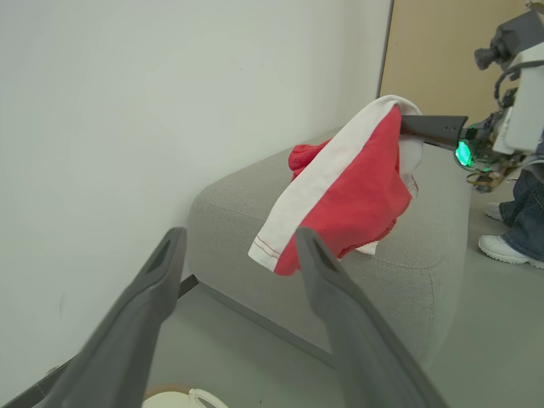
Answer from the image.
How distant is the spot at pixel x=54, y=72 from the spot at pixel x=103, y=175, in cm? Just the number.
18.7

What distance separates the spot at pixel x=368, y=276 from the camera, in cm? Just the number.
42.5

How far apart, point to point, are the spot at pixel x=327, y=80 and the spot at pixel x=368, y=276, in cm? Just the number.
93.0

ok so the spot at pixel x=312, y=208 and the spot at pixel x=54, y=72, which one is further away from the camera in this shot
spot at pixel x=54, y=72

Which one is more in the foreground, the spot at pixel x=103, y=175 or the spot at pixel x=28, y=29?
spot at pixel x=28, y=29

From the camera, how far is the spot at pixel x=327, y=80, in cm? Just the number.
112.2

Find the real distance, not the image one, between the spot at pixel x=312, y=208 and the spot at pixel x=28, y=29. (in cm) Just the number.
46.3

